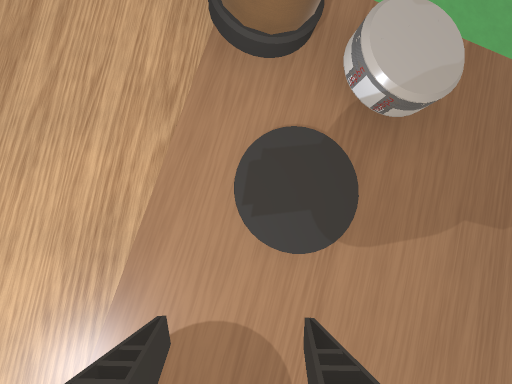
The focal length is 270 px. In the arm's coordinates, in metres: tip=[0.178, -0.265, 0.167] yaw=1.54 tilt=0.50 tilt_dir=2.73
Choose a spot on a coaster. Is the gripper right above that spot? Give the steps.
Coaster: at (296, 190)
Spot straight below the gripper: (225, 278)
Offset right in the picture ≈ 0.052 m
Offset up in the picture ≈ 0.063 m
Picture right, in the arm's axes = (cos(yaw), sin(yaw)) = (cos(1.54), sin(1.54)) = (0.031, 1.000)
Picture up, in the arm's axes = (-sin(yaw), cos(yaw)) = (-1.000, 0.031)
Move = offset right · picture right + offset up · picture up = 0.052 · (0.031, 1.000) + 0.063 · (-1.000, 0.031) = (-0.061, 0.054) m
New position = tip + move = (0.178, -0.265) + (-0.061, 0.054) = (0.117, -0.211) m
Length of the move = √((-0.061)² + 0.054²) = 0.081 m
Lined up (within 0.02 m)? 0.081 ≥ 0.02, so no
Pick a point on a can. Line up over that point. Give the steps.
Can: at (404, 57)
Spot straight below the gripper: (225, 278)
Offset right in the picture ≈ 0.125 m
Offset up in the picture ≈ 0.155 m
Picture right, in the arm's axes = (cos(yaw), sin(yaw)) = (cos(1.54), sin(1.54)) = (0.031, 1.000)
Picture up, in the arm's axes = (-sin(yaw), cos(yaw)) = (-1.000, 0.031)
Move = offset right · picture right + offset up · picture up = 0.125 · (0.031, 1.000) + 0.155 · (-1.000, 0.031) = (-0.151, 0.130) m
New position = tip + move = (0.178, -0.265) + (-0.151, 0.130) = (0.027, -0.135) m
Length of the move = √((-0.151)² + 0.130²) = 0.199 m
Lined up already (within 0.02 m)? 0.199 ≥ 0.02, so no
